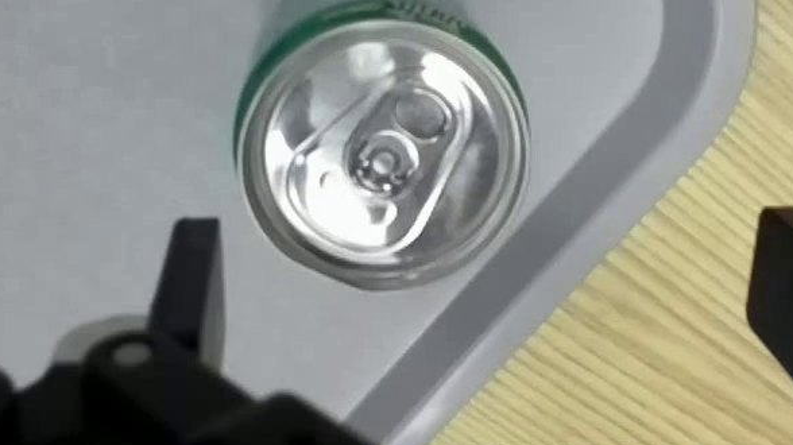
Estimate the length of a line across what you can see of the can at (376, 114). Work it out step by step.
Physical size ~ 5.4 cm
Opposite edges: (253, 68), (526, 170)
Size in pixels = sqrt((526 - 253)**2 + (170 - 68)**2) = 291 px
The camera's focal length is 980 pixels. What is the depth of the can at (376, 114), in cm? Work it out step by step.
Distance from the camera = focal length * physical size / size in pixels = 980 * 5.4 / 291 = 18.2 cm
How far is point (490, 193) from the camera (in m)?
0.186
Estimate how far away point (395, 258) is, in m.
0.191
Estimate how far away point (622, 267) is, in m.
0.309
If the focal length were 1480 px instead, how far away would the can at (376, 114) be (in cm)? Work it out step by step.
Distance from the camera = focal length * physical size / size in pixels = 1480 * 5.4 / 291 = 27.5 cm
